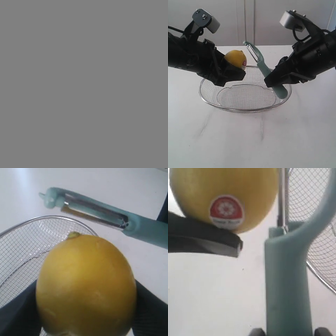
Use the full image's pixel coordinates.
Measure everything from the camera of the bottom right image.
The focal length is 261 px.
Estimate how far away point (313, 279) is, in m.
0.332
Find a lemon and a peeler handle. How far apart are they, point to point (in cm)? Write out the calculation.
Lemon: at (223, 197), depth ≈ 11.2 cm
Peeler handle: at (287, 321), depth ≈ 10.4 cm
Difference in the image plane ≈ 5.9 cm
Depth difference = 11.2 - 10.4 = 0.8 cm
Total distance = √(difference in the image plane² + depth difference²) = √(5.9² + 0.8²) = 6.0 cm
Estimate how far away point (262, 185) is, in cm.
11.7
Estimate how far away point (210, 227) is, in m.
0.125
